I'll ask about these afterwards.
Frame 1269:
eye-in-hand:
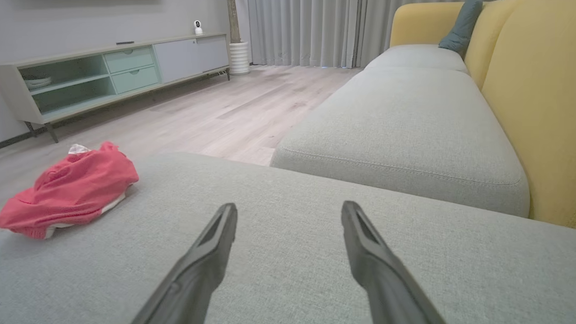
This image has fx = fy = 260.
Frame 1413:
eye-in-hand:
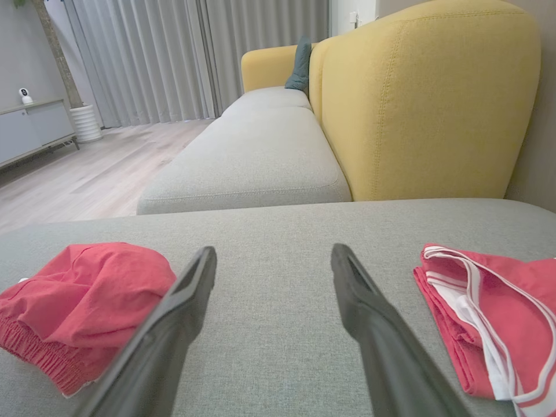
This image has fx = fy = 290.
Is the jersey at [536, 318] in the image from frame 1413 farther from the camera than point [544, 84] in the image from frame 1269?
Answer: No
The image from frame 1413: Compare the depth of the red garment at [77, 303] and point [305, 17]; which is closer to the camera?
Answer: The red garment at [77, 303]
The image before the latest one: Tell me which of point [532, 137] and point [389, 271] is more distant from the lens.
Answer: Point [532, 137]
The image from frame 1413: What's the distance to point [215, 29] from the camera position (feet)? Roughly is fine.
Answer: 11 ft
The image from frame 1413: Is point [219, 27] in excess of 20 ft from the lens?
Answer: No
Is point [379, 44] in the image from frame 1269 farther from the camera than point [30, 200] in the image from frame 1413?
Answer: Yes
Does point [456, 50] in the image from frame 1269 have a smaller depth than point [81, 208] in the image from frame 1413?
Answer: No
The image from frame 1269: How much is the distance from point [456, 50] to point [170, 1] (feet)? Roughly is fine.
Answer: 9 ft
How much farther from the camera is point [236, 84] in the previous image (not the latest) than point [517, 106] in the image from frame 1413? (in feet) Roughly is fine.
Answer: 8 ft
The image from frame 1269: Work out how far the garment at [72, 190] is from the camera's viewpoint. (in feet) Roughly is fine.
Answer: 1 ft
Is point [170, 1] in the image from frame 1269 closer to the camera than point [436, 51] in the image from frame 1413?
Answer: No
